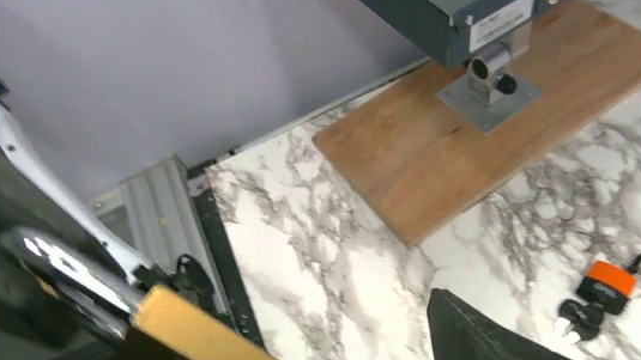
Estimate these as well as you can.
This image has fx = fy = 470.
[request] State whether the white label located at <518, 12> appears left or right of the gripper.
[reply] right
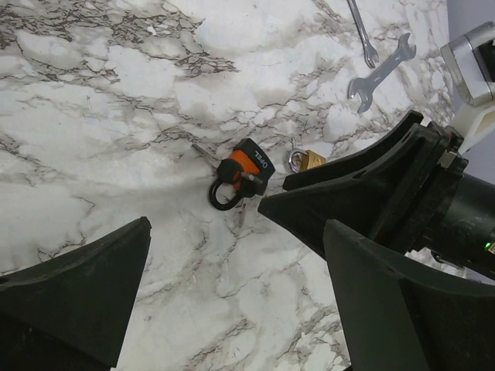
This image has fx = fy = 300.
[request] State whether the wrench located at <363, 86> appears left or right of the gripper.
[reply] right
